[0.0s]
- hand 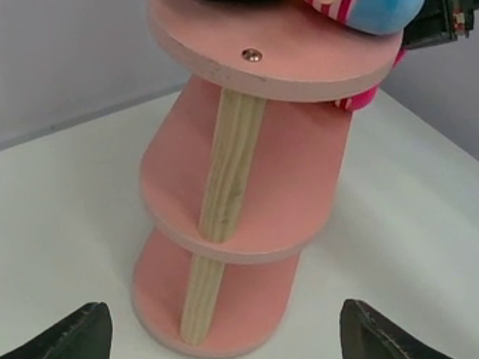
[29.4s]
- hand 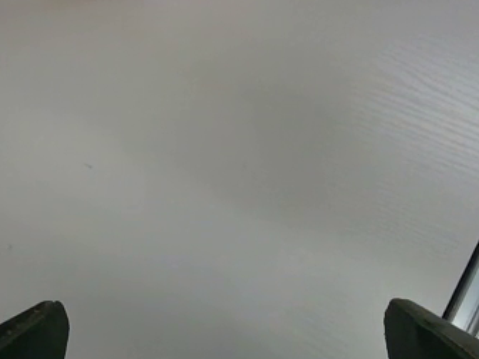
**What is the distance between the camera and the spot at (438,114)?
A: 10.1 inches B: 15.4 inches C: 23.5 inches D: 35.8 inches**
B: 15.4 inches

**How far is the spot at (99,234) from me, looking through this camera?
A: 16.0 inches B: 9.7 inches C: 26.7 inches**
A: 16.0 inches

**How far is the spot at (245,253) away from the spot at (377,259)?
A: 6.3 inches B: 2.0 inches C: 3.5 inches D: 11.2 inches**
C: 3.5 inches

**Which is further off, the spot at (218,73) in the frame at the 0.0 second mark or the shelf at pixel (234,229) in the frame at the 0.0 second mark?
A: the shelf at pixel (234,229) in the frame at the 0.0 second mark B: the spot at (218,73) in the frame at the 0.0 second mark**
A: the shelf at pixel (234,229) in the frame at the 0.0 second mark

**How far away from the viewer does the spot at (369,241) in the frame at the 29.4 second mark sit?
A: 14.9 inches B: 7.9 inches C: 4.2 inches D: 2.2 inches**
A: 14.9 inches

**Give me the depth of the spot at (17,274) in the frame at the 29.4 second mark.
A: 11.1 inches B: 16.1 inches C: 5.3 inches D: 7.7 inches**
B: 16.1 inches

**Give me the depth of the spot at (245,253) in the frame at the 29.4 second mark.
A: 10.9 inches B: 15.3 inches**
B: 15.3 inches

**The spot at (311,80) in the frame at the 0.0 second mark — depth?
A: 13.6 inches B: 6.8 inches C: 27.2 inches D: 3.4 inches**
A: 13.6 inches

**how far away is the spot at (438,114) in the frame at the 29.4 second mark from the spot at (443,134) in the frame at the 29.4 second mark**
0.6 inches

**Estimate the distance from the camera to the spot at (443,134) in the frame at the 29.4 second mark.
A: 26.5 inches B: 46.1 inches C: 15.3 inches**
C: 15.3 inches

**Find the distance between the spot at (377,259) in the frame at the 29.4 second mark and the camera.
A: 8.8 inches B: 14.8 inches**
B: 14.8 inches

